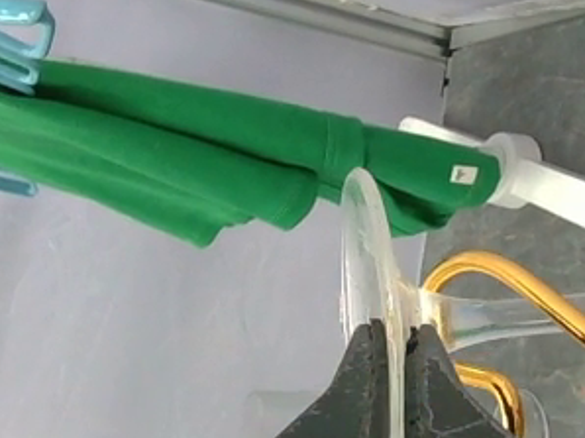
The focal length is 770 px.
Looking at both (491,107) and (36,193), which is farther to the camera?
(36,193)

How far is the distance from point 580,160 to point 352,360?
1.502 feet

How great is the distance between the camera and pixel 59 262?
71.1cm

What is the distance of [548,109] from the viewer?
576mm

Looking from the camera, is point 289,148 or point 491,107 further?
point 491,107

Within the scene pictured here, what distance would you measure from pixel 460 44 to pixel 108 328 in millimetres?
423

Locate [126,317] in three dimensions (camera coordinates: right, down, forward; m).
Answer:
(-0.150, 0.092, 0.732)

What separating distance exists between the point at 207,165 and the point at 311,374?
1.323ft

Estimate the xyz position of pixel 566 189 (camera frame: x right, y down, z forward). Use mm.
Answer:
(190, -21, 512)

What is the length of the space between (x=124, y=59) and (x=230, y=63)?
0.311ft

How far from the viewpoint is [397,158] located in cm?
47.5

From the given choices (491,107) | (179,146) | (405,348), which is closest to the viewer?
(405,348)

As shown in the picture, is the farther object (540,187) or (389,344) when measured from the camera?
(540,187)

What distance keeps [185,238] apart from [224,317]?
18.5 cm

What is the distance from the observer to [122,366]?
73.4 cm

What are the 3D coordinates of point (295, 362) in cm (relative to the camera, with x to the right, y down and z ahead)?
(0.5, 14.7, 78.7)

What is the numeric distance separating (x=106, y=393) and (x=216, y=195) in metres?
0.35

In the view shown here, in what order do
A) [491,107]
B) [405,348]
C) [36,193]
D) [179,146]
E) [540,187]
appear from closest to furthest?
[405,348]
[179,146]
[540,187]
[491,107]
[36,193]

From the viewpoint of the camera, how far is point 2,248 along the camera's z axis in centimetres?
69.6

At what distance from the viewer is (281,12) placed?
0.74m

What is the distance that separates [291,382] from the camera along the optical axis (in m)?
0.79

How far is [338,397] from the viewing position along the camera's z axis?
0.340 ft

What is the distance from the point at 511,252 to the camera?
59.7 cm
